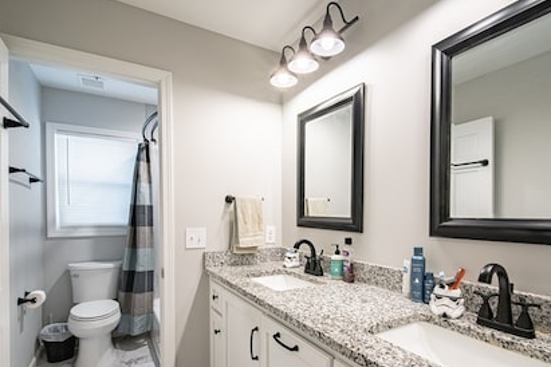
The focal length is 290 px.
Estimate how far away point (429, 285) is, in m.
1.151
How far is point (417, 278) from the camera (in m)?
1.169
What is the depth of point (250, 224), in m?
1.954
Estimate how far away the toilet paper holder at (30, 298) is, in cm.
138.2
